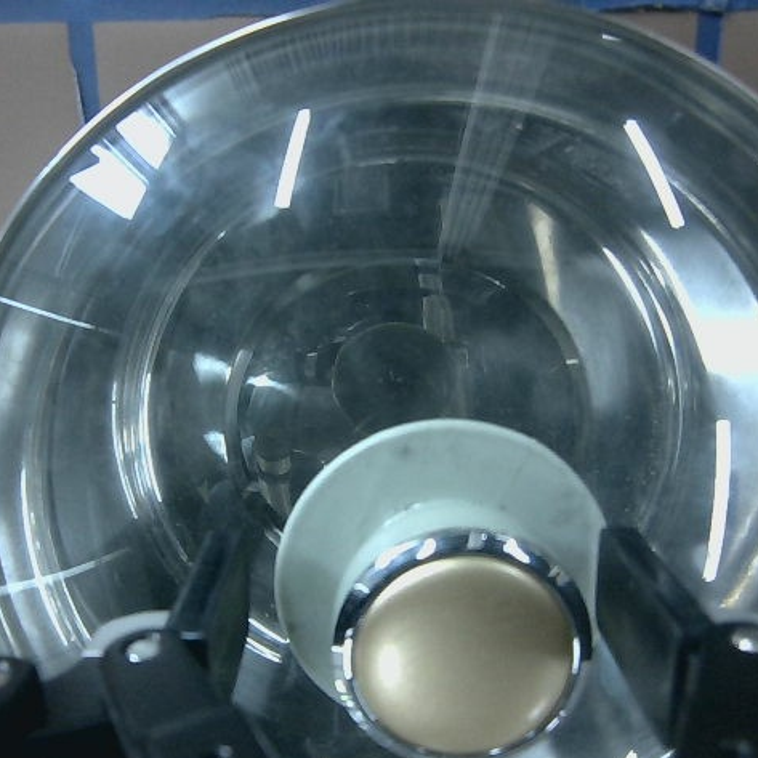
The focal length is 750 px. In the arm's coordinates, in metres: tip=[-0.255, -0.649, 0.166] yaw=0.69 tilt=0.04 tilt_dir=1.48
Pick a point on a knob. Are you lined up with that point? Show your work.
Knob: pixel (463, 648)
Spot straight below the gripper: (422, 564)
Gap right in the image ≈ 0.003 m
Gap up in the image ≈ 0.001 m
Image right, in the arm's axes = (cos(yaw), sin(yaw)) = (cos(0.69), sin(0.69)) = (0.771, 0.637)
Image up, in the arm's axes = (-sin(yaw), cos(yaw)) = (-0.637, 0.771)
Move = gap right × image right + gap up × image up = 0.003 × (0.771, 0.637) + 0.001 × (-0.637, 0.771) = (0.002, 0.003) m
Goal = tip + move = (-0.255, -0.649) + (0.002, 0.003) = (-0.253, -0.646) m
Length of the move = √(0.002² + 0.003²) = 0.004 m
Lined up (within 0.02 m)? 0.004 < 0.02, so yes
